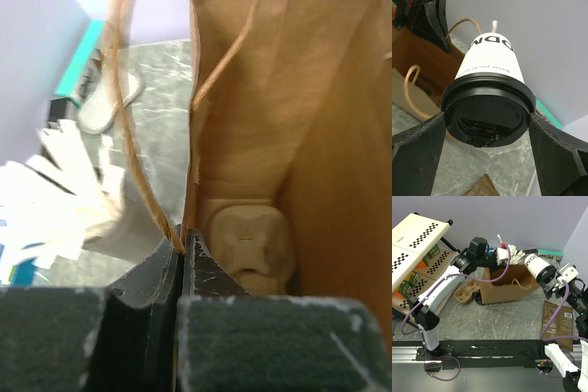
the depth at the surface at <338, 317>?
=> about 3.2 cm
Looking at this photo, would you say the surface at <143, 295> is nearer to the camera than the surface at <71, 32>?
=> yep
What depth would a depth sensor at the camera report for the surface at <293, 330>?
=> about 3.2 cm
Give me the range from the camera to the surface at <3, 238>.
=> about 32.8 cm
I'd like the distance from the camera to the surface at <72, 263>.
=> about 55.2 cm
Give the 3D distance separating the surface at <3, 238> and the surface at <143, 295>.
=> about 31.4 cm
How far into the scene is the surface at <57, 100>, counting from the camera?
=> about 63.1 cm
